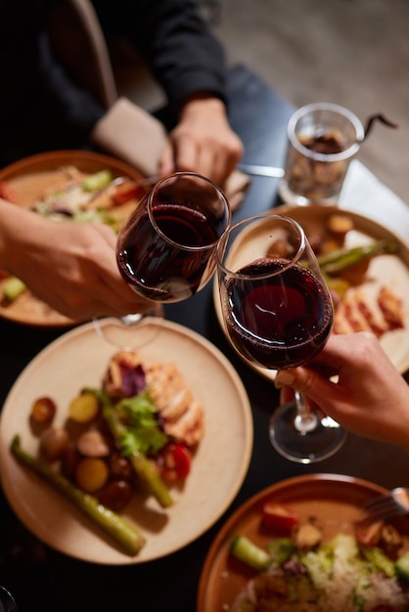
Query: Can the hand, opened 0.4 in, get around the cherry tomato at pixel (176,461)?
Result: no
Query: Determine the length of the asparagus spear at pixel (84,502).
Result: about 5.8 in
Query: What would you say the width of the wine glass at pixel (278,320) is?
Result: about 3.2 in
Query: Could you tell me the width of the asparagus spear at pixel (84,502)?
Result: about 0.6 in
